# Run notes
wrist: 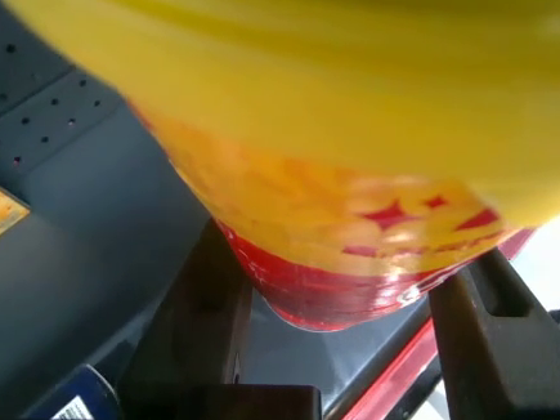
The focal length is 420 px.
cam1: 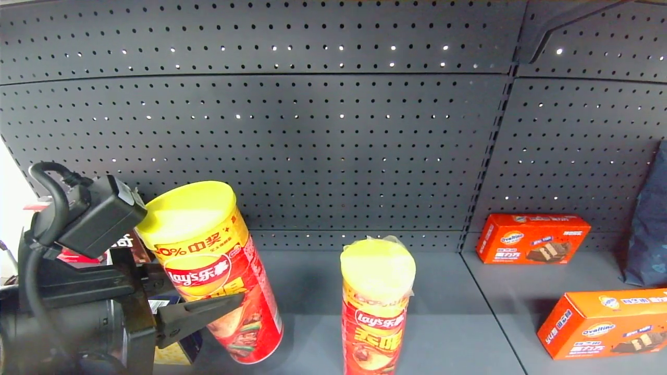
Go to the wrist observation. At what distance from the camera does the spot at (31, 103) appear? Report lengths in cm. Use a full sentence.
From where the picture was taken, the spot at (31, 103) is about 30.2 cm away.
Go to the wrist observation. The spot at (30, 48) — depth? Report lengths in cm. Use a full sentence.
The depth of the spot at (30, 48) is 27.9 cm.
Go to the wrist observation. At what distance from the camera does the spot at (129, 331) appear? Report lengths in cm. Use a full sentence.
The camera is separated from the spot at (129, 331) by 29.5 cm.
